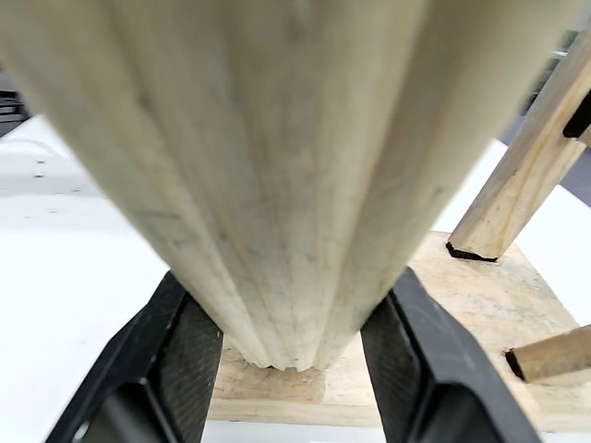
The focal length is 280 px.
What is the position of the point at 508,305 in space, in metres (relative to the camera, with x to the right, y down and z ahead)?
(0.144, 0.044, 0.188)

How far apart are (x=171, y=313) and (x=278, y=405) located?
76 millimetres

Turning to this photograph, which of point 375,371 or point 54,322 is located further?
point 54,322

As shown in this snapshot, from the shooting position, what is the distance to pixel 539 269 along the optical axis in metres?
0.23

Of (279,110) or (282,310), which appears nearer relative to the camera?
(279,110)

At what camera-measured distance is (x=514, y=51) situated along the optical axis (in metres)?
0.03

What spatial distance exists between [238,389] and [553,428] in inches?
6.25

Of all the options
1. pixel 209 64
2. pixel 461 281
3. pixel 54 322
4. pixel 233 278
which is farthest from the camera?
pixel 461 281

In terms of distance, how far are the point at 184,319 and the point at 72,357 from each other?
0.12 m

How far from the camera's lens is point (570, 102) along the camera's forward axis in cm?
15.6

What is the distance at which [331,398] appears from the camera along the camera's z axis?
0.384 feet

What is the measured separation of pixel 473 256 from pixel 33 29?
25.5 centimetres

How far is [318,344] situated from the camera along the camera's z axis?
0.274 ft

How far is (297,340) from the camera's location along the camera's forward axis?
0.258 ft

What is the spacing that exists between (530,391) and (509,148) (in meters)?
0.15

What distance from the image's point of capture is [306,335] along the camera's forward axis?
0.07m

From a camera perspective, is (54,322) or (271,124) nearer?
(271,124)

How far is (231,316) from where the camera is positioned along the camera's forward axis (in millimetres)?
69

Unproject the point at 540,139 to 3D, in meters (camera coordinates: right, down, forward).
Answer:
(0.151, -0.061, 0.170)

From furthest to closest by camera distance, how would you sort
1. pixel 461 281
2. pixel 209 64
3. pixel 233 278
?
pixel 461 281 → pixel 233 278 → pixel 209 64

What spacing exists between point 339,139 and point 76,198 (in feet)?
0.88

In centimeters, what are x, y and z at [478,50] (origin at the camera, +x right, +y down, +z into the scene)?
(2.0, -2.0, 3.0)

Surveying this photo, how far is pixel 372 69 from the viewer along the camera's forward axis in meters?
0.03
